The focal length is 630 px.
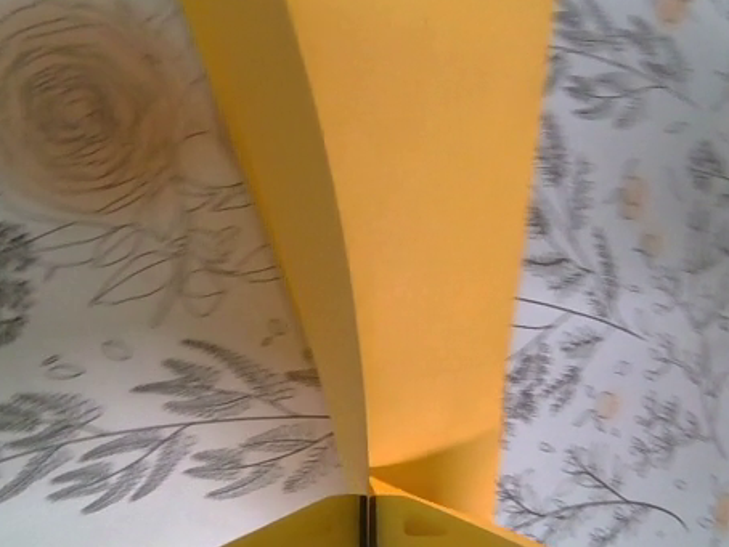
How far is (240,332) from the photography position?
0.449 feet

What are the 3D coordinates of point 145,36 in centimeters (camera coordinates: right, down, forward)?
(-4.3, -4.6, 12.2)

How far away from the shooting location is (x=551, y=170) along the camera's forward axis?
0.181 m

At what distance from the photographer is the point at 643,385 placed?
0.698 ft

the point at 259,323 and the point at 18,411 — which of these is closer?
the point at 18,411

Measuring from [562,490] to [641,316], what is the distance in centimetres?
6.3

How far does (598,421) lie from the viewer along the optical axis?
0.202 metres

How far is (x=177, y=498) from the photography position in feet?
0.435

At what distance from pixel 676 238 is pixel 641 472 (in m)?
0.082

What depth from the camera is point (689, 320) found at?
8.78 inches

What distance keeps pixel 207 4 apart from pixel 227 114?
0.85 inches

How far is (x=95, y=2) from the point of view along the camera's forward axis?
0.385ft

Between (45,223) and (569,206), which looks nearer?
(45,223)

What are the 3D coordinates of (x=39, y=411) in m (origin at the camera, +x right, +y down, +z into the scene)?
(-0.062, 0.026, 0.117)

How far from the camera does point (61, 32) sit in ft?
0.377

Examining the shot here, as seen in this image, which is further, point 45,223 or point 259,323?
point 259,323
